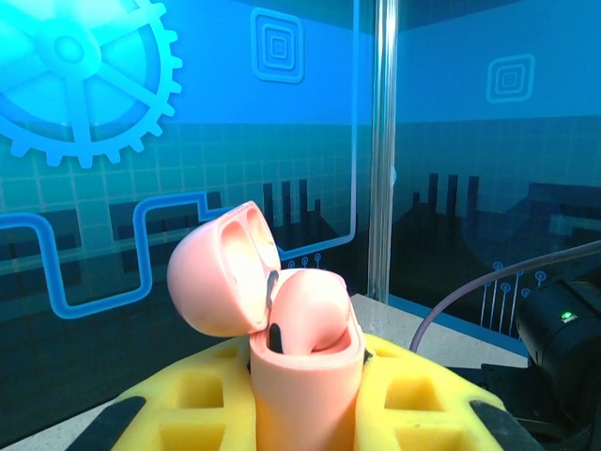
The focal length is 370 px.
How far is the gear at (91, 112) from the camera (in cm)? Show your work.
Actual size ≈ 17.4 cm
Edges: (91, 29), (91, 166)
Apparent size = 166 − 29 = 137 px
Distance from the camera = focal length × actual size ÷ apparent size = 370 × 17.4 ÷ 137 = 47.0 cm
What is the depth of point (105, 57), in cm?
47.8
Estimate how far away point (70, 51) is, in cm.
45.2
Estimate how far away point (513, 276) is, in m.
0.688
